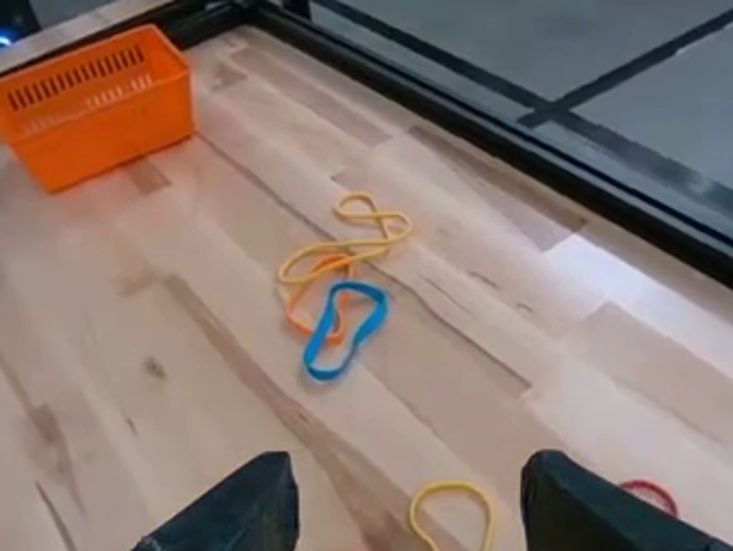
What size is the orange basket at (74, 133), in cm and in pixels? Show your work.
True size ≈ 14.1 cm
Edges: (6, 142), (189, 74)
Size in the image = √((189 - 6)² + (142 - 74)²) = 195 px
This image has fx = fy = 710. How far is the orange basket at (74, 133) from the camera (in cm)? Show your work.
Depth = focal length × true size / size in the image = 710 × 14.1 / 195 = 51.3 cm
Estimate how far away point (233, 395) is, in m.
0.385
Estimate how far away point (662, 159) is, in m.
1.797
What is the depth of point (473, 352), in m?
0.382
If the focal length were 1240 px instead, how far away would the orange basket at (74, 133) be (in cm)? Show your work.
Depth = focal length × true size / size in the image = 1240 × 14.1 / 195 = 89.7 cm
